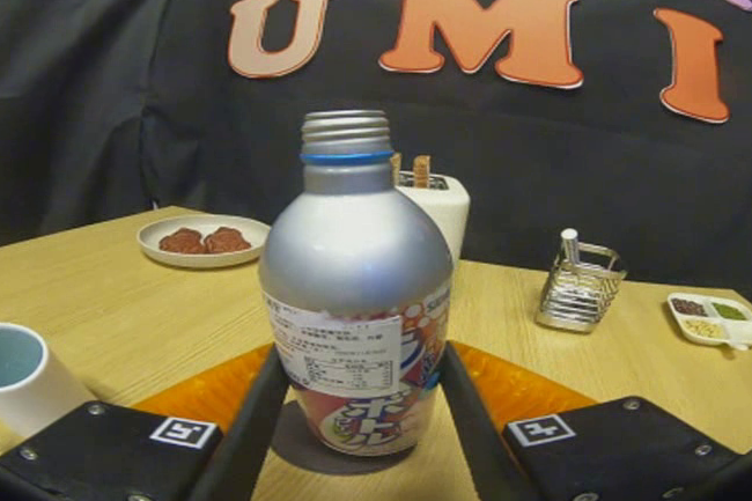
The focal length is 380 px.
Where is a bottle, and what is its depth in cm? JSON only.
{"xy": [358, 297], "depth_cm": 10.1}
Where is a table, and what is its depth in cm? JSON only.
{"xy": [101, 309], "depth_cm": 35.3}
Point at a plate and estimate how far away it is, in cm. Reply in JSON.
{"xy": [203, 260], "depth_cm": 48.8}
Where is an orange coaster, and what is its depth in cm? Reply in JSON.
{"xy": [529, 390], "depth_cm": 10.1}
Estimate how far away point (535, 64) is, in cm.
60.3
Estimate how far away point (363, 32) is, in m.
0.706
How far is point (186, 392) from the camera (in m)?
0.104
